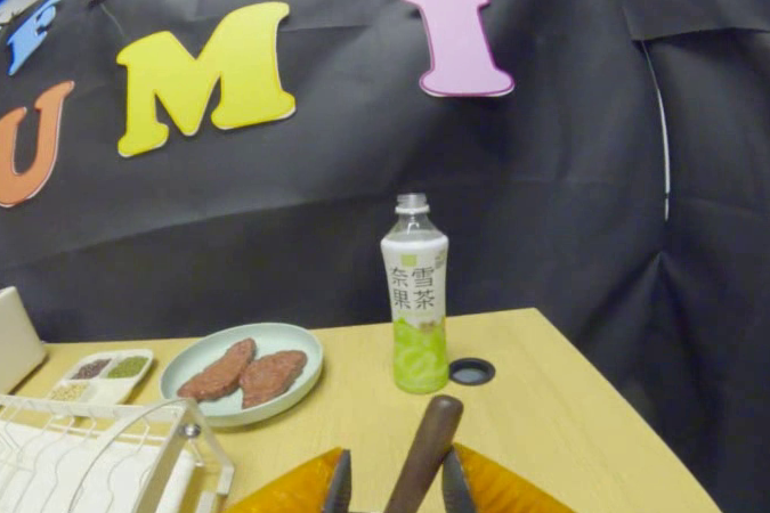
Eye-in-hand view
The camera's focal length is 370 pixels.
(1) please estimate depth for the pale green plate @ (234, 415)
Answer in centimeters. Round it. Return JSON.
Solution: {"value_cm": 30}
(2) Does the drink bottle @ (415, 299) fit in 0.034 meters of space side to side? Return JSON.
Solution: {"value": false}
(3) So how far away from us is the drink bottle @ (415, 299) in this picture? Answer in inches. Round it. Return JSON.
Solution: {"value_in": 13}
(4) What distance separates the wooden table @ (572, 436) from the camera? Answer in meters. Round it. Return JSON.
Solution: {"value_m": 0.28}
